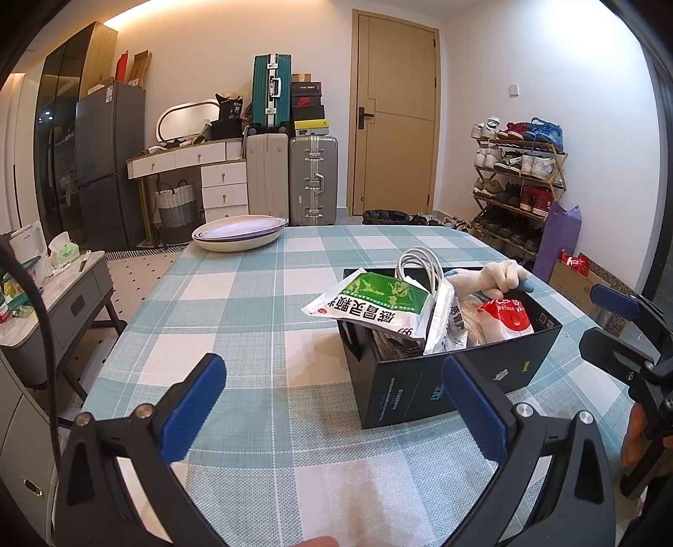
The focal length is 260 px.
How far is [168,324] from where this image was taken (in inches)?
10.18

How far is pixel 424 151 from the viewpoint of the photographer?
2273mm

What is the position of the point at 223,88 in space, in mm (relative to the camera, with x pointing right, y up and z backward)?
(-940, 1615, -1596)

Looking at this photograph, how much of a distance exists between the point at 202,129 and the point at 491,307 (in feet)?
6.584

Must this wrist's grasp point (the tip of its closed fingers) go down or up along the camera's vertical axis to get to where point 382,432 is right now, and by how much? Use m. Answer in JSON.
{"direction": "down", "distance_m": 0.078}

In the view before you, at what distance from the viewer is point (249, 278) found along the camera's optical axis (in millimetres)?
367

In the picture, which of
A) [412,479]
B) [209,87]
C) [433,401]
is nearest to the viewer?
[412,479]

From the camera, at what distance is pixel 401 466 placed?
0.452 feet

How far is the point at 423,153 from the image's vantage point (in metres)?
2.285

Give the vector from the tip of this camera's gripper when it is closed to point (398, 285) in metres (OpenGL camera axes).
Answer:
(0.045, 0.030, -0.049)

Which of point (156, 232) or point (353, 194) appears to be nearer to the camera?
point (156, 232)

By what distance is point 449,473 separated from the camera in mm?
127

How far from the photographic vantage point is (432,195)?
2503 mm

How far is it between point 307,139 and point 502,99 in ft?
5.134

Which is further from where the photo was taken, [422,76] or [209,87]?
[422,76]

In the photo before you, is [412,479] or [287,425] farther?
[287,425]

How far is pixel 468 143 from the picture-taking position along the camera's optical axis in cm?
187.0

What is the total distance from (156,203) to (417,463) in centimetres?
237.7

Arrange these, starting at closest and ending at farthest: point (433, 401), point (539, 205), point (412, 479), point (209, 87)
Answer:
point (412, 479)
point (433, 401)
point (539, 205)
point (209, 87)

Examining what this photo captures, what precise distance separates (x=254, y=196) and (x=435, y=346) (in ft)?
6.011

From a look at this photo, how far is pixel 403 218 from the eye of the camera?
1.334 meters

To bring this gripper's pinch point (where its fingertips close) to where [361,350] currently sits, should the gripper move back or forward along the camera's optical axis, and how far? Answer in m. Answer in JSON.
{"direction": "forward", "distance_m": 0.037}

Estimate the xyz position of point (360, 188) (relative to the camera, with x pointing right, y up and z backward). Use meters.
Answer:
(0.246, 0.869, -2.360)

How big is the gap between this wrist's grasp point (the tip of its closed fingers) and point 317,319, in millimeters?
161

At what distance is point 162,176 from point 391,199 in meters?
2.181

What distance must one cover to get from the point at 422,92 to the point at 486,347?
8.980 feet

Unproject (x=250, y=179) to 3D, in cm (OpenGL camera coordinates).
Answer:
(-60.0, 70.9, -167.3)
